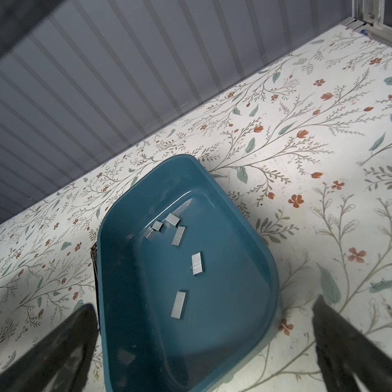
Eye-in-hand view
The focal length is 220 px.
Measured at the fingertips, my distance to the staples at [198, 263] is 0.172 meters.
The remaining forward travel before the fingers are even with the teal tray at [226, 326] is 0.073 meters.
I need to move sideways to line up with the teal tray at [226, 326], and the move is 0.022 meters right.
